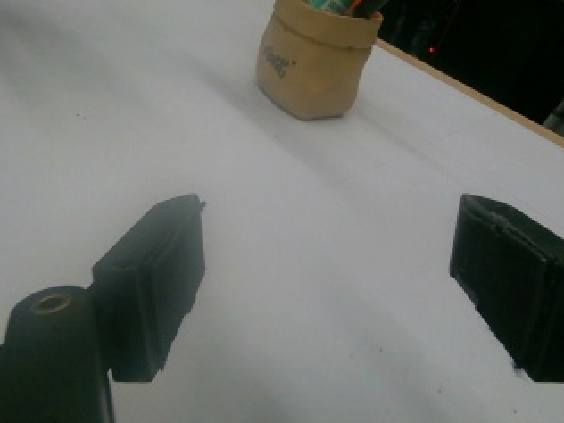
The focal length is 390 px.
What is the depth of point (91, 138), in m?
0.216
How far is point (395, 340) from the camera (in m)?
0.165
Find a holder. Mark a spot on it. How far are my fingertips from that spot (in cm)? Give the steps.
Where the fingertips would meet: pixel (328, 231), depth ~ 11.2 cm
Holder: pixel (313, 56), depth ~ 26.0 cm
Forward = object depth - fingertip depth = 26.0 - 11.2 = 14.8 cm
Right of the fingertips ~ 0.2 cm
Down from the fingertips ~ -10.9 cm
Total distance = sqrt(forward**2 + right**2 + down**2) = sqrt(14.8**2 + 0.2**2 + (-10.9)**2) = 18.4 cm
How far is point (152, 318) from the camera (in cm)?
7.0
